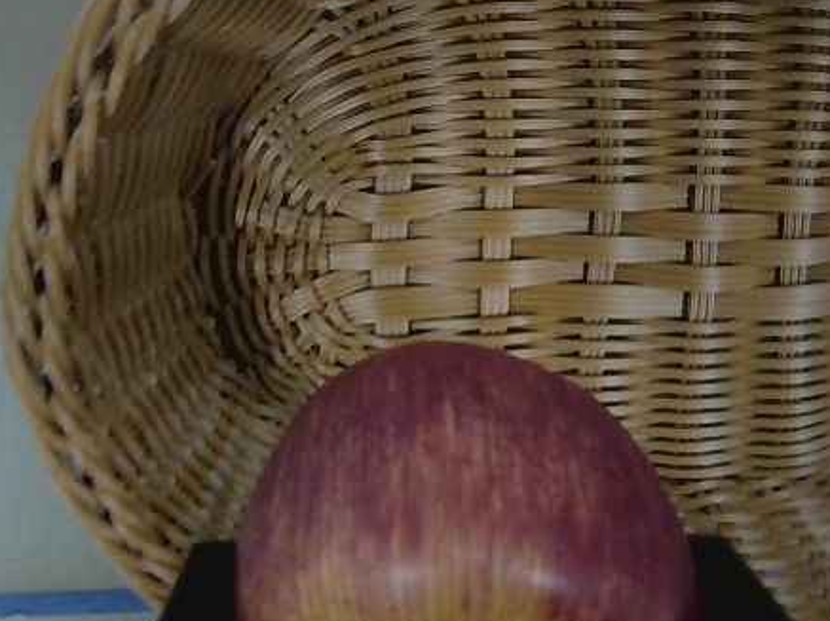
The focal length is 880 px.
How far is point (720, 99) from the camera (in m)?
0.268
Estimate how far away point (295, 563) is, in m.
0.124
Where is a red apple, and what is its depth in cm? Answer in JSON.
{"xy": [464, 540], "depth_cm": 12.0}
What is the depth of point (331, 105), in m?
0.264
